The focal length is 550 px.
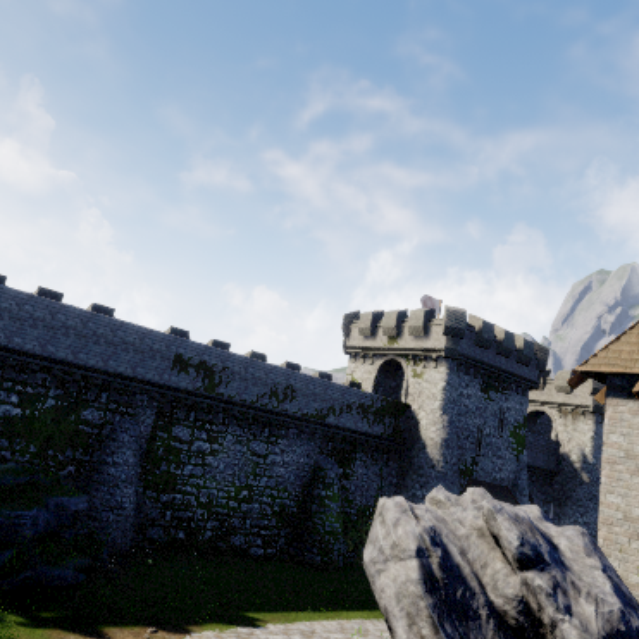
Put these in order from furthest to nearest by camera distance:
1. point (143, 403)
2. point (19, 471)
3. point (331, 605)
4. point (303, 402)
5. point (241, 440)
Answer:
point (303, 402), point (241, 440), point (143, 403), point (331, 605), point (19, 471)

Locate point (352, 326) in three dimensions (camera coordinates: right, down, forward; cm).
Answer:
(245, 45, 4592)

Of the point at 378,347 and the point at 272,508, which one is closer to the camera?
the point at 272,508

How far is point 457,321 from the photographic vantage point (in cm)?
3838

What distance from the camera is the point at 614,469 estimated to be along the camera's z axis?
15.6 m

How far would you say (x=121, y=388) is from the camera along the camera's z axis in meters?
27.1

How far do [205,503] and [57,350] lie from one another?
38.0 ft

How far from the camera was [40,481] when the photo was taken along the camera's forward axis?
21452 millimetres

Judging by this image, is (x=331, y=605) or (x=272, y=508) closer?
(x=331, y=605)

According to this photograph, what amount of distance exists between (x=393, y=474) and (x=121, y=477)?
64.9 ft

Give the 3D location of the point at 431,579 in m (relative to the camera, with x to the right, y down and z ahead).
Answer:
(2.07, 4.95, 11.42)

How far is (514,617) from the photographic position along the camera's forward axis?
11.5m

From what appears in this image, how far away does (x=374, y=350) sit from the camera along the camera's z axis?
143ft

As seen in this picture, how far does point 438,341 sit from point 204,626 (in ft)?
80.7

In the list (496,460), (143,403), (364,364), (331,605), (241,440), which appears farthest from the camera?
(364,364)

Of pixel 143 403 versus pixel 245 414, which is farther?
pixel 245 414

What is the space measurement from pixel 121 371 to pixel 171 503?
296 inches

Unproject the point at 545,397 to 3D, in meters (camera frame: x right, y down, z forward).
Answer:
(20.34, 6.88, 54.09)

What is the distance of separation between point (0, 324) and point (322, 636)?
18.0 metres

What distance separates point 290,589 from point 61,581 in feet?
35.9

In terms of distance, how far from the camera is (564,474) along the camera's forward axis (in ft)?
170

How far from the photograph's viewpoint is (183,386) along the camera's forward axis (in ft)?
94.3

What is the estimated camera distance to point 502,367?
136 feet
